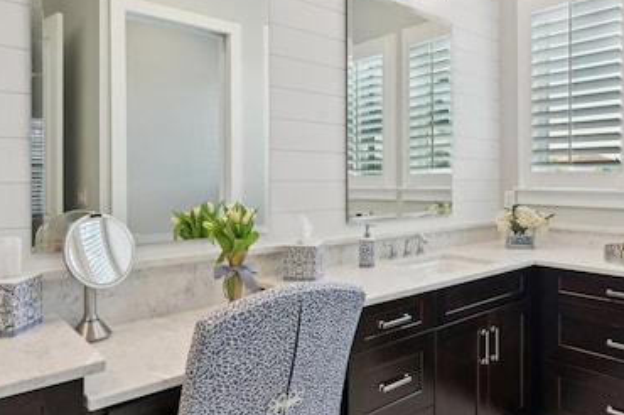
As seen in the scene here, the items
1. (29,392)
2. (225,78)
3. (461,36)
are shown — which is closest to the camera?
(29,392)

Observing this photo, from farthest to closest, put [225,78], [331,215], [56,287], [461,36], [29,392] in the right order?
[461,36] > [331,215] > [225,78] > [56,287] > [29,392]

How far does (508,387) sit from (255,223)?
59.9 inches

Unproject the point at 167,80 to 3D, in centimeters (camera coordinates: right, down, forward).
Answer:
(-53, -48, 203)

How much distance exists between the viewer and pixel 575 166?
123 inches

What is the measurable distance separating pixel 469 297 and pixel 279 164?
1.05 m

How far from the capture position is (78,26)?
181 cm

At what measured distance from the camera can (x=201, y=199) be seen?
2.13 metres

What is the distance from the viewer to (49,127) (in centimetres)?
177

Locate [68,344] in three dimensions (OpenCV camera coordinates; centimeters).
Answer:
(-61, 35, 147)

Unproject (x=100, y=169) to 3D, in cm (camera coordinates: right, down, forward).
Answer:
(-70, -13, 188)

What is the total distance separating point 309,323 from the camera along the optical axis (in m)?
1.39

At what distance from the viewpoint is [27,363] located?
4.39 ft

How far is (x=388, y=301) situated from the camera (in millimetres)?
2040

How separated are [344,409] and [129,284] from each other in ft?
2.88

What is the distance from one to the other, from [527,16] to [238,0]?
2.08 meters

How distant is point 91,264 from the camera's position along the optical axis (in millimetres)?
1735

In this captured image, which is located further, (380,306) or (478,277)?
(478,277)

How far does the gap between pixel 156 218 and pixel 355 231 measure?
1021mm

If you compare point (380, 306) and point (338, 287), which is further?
point (380, 306)

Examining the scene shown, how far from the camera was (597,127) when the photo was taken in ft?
9.81

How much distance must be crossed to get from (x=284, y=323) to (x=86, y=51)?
115 cm

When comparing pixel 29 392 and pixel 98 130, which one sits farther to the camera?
pixel 98 130
